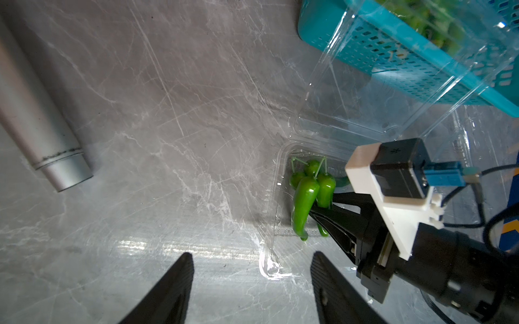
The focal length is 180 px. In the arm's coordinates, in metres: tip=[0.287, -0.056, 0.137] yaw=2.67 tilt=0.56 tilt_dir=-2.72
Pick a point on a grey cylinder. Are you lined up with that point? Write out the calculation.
Grey cylinder: at (42, 134)
Spot straight below the gripper: (215, 201)
Error right in the image ≈ -0.129 m
Error up in the image ≈ 0.067 m
Image right, in the arm's axes = (cos(yaw), sin(yaw)) = (cos(2.67), sin(2.67)) = (-0.891, 0.454)
Image up, in the arm's axes = (-sin(yaw), cos(yaw)) = (-0.454, -0.891)
Move = error right · image right + error up · image up = -0.129 · (-0.891, 0.454) + 0.067 · (-0.454, -0.891) = (0.085, -0.118) m
Target = tip + move = (0.287, -0.056) + (0.085, -0.118) = (0.372, -0.174) m
Length of the move = √(0.085² + (-0.118)²) = 0.145 m
Lined up (within 0.02 m)? 0.145 ≥ 0.02, so no
